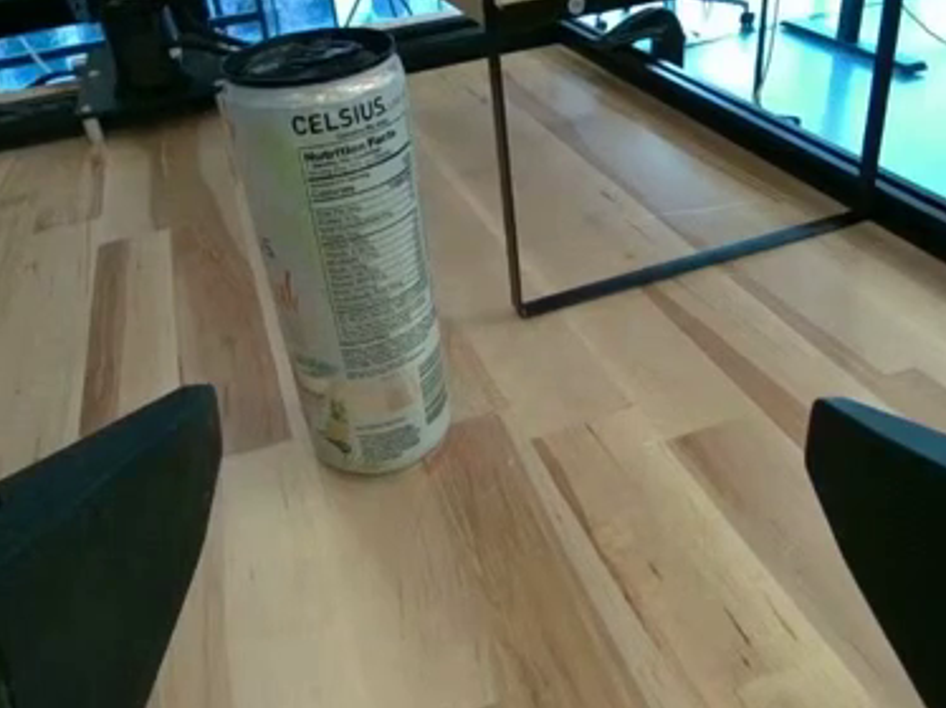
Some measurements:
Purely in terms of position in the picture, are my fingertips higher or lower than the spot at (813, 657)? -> Higher.
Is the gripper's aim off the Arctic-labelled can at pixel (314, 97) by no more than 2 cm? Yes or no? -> No
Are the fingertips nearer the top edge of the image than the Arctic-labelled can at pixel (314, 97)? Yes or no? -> No.
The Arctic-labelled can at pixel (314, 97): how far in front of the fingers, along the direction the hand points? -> 14.3 cm forward.
